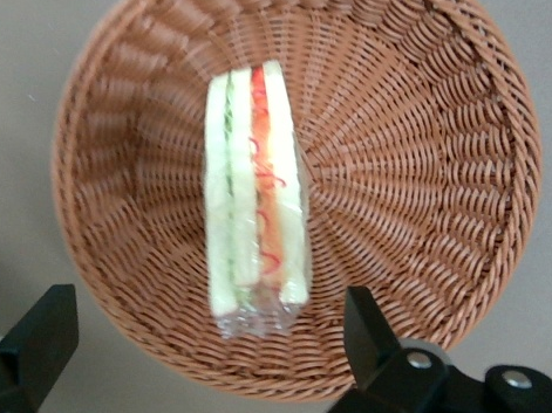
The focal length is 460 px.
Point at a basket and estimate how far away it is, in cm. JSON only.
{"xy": [397, 155], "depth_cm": 30.8}
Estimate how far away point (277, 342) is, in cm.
31.8
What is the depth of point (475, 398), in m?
0.10
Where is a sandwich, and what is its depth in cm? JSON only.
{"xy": [257, 200], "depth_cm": 22.6}
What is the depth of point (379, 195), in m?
0.31
